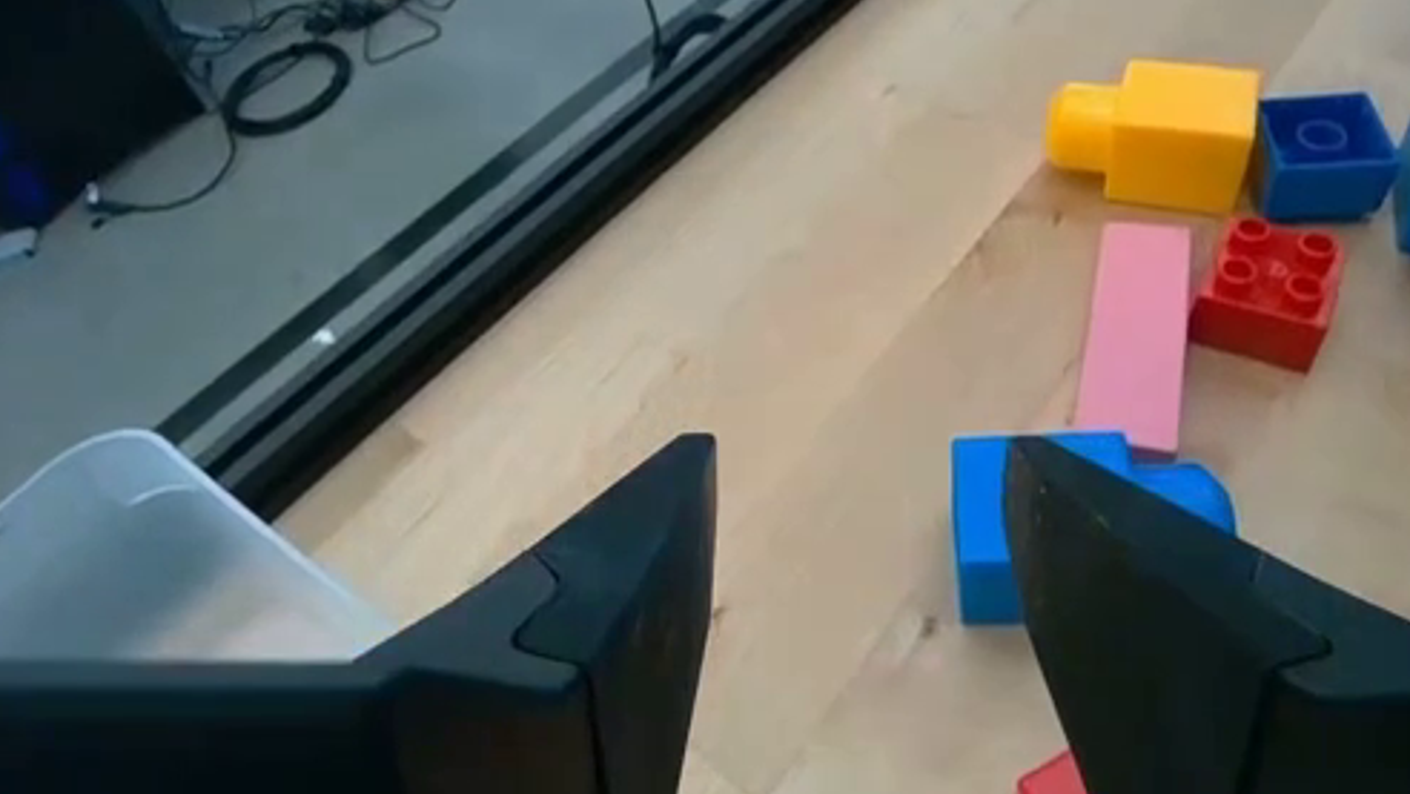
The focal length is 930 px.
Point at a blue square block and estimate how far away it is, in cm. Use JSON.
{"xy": [1322, 173], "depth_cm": 25.6}
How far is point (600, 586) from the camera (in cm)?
7.0
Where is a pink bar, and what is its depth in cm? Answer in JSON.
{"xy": [1130, 382], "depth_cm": 23.0}
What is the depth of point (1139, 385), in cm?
22.9
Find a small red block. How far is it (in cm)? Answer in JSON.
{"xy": [1265, 302], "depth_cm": 23.7}
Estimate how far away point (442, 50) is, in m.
2.04
